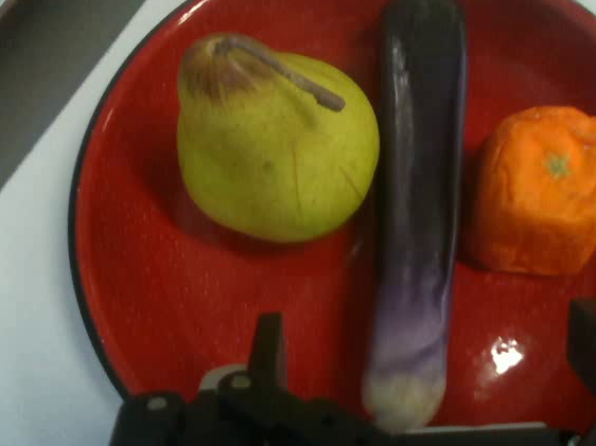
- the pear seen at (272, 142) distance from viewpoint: 0.21 m
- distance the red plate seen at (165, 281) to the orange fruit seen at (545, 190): 0.15 m
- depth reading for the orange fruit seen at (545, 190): 0.23 m
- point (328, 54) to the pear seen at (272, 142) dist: 0.11 m
